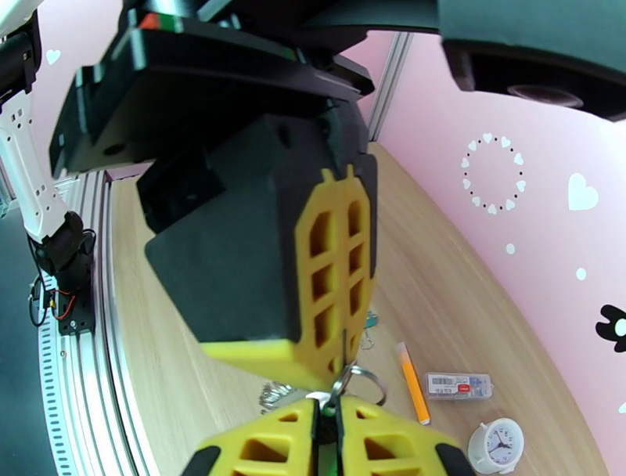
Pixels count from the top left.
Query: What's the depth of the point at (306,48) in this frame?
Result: That's 7cm.
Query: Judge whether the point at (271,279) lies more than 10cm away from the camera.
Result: no
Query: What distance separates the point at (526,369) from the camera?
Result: Maybe 49cm.
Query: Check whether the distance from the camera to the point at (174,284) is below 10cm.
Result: yes
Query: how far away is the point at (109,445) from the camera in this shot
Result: Close to 28cm.
